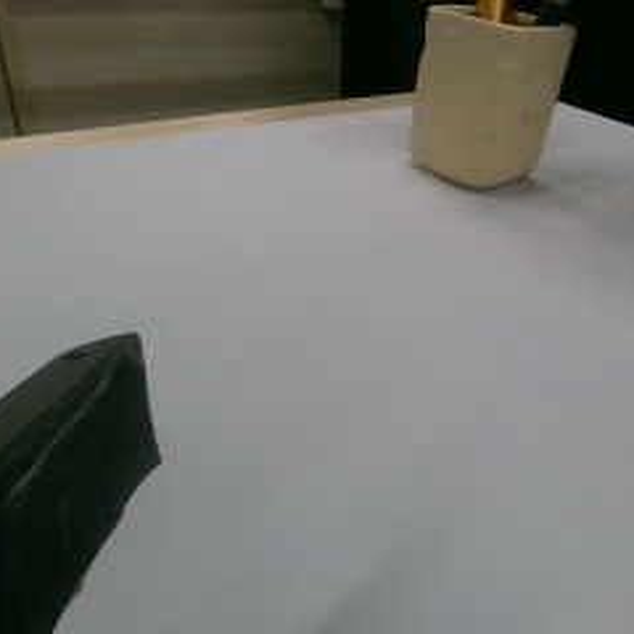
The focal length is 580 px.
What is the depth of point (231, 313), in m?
0.26
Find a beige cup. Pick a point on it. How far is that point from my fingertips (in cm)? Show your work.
Where the fingertips would meet: at (408, 355), depth ~ 11.4 cm
Beige cup: at (492, 64), depth ~ 35.9 cm
Ahead = object depth - fingertip depth = 35.9 - 11.4 = 24.5 cm
Right of the fingertips ~ 7.4 cm
Down from the fingertips ~ -16.7 cm
Distance = sqrt(ahead**2 + right**2 + down**2) = sqrt(24.5**2 + 7.4**2 + (-16.7)**2) = 30.6 cm
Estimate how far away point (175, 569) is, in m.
0.16
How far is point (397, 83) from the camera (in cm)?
127.0
